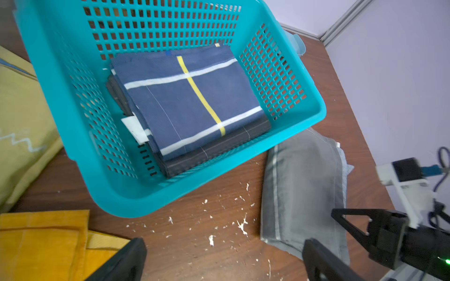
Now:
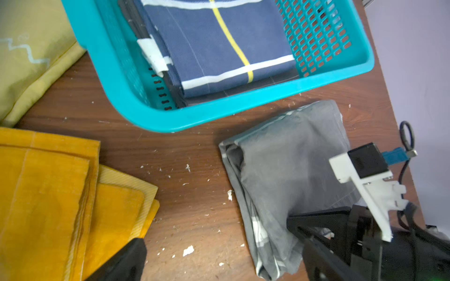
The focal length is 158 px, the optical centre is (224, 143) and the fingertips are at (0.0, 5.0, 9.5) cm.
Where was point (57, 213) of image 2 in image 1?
out of view
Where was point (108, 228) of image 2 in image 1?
out of view
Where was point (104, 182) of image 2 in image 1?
[92, 247]
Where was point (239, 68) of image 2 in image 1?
[211, 126]
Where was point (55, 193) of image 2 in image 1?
[47, 266]
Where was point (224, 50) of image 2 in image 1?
[198, 112]
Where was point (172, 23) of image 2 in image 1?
[151, 100]
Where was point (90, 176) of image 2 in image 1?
[79, 245]
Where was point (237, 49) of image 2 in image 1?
[209, 110]
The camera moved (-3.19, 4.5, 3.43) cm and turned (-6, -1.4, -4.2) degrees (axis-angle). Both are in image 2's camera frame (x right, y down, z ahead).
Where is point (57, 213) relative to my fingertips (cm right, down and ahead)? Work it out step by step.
Same point in image 1: out of view, so can't triangulate
Depth by eye ~ 13.6 cm
Right of the camera ~ -14.5 cm
Down from the camera ~ 5.6 cm
Offset = (right, down, depth) - fingertips = (-14.5, 5.6, 13.6) - (0.0, 5.0, 9.5) = (-14.5, 0.6, 4.1) cm
Between the fingers? no
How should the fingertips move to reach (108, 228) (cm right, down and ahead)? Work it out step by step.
Same point in image 1: out of view, so can't triangulate
Depth by eye ~ 15.6 cm
Right of the camera ~ -11.5 cm
Down from the camera ~ 7.9 cm
Offset = (right, down, depth) - fingertips = (-11.5, 7.9, 15.6) - (0.0, 5.0, 9.5) = (-11.5, 2.9, 6.1) cm
Between the fingers? no
